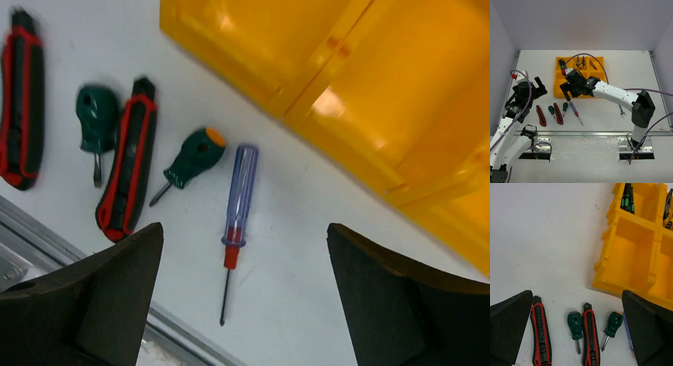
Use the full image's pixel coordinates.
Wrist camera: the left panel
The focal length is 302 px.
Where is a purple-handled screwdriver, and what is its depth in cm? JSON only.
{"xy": [238, 200], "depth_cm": 27.4}
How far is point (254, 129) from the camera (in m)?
0.274
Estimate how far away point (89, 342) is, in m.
0.080
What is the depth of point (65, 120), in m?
0.281
